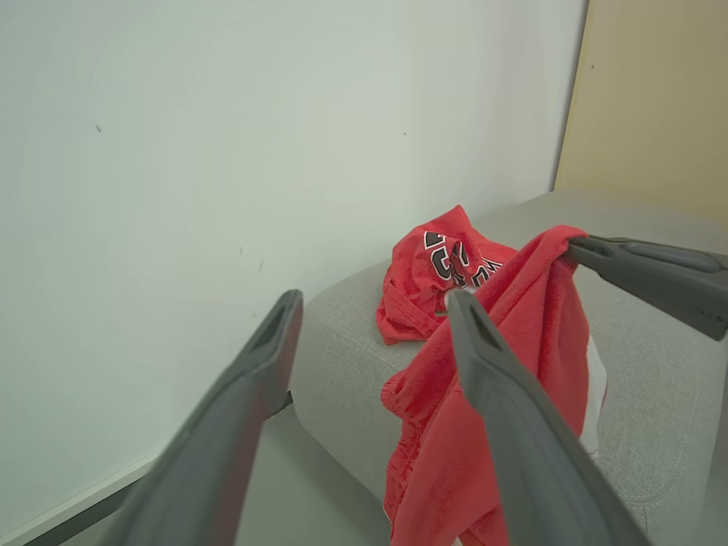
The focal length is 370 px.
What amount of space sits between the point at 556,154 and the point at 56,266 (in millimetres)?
1598

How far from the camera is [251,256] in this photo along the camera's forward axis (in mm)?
656

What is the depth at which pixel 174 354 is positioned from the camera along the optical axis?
60.7cm

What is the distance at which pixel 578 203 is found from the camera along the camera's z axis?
1.030 m

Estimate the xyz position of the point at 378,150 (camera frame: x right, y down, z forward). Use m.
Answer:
(0.034, -0.262, 0.789)

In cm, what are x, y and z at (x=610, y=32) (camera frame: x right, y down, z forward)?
(79.6, -78.1, 114.4)

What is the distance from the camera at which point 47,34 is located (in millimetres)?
396

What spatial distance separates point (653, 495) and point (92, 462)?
751 mm

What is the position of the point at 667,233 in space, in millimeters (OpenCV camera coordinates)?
(694, -90, 797)

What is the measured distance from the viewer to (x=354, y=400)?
498mm

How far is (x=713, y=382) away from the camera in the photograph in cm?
43.3

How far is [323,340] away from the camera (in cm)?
54.4

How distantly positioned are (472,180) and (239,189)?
71.8 centimetres

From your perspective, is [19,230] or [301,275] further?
[301,275]

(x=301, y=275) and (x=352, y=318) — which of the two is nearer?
(x=352, y=318)

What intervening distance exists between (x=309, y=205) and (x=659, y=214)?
91.2 cm

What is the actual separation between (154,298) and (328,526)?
18.15 inches

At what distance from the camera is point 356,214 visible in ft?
2.620

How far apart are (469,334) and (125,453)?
0.716m

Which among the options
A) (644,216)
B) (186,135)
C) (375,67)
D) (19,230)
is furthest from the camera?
(644,216)

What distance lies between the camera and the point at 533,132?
1.254 meters

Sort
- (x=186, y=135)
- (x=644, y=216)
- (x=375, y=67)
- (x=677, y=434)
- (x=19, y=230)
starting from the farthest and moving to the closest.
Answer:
(x=644, y=216) → (x=375, y=67) → (x=186, y=135) → (x=19, y=230) → (x=677, y=434)

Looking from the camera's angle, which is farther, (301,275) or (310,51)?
(301,275)
